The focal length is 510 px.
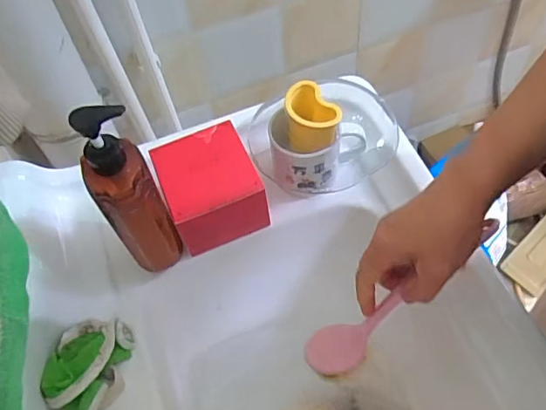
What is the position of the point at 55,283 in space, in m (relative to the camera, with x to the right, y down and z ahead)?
(-0.224, 0.080, 0.520)

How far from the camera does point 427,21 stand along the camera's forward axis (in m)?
0.979

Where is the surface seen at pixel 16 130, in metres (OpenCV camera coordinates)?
(-0.175, -0.051, 0.345)

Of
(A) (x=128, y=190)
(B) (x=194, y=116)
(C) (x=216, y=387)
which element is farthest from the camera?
(B) (x=194, y=116)

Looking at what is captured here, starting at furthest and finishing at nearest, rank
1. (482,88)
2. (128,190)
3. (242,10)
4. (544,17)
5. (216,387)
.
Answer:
(482,88)
(544,17)
(242,10)
(216,387)
(128,190)

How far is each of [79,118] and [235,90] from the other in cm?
57.1

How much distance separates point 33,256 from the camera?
0.517 meters

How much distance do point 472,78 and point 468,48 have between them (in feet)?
0.324

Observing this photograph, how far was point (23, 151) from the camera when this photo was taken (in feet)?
2.349

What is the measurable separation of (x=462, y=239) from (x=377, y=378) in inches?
8.87

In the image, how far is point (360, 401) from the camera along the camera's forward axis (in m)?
0.552

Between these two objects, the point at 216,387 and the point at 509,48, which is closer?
the point at 216,387

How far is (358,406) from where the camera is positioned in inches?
21.68

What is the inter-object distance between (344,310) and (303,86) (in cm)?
27.1

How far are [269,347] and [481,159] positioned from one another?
0.349 meters

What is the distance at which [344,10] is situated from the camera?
2.885 feet

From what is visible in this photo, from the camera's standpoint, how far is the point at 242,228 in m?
0.562

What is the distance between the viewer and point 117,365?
500 mm

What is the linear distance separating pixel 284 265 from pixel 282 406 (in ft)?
0.543

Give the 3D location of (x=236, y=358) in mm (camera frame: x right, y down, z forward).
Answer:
(-43, 183, 605)

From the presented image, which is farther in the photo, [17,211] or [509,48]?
[509,48]

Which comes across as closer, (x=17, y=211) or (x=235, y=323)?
(x=17, y=211)

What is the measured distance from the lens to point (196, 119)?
939 mm
